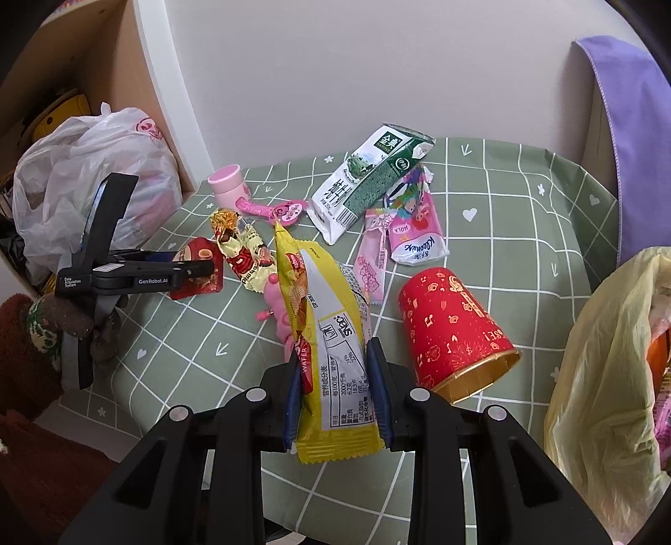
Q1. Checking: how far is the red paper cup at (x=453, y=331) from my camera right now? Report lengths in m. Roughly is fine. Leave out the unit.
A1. 0.14

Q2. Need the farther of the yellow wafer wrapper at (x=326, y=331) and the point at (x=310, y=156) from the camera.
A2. point at (x=310, y=156)

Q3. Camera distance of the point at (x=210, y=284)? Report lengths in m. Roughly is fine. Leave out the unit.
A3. 0.26

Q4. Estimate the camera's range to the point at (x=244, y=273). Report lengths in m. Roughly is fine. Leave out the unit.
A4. 0.25

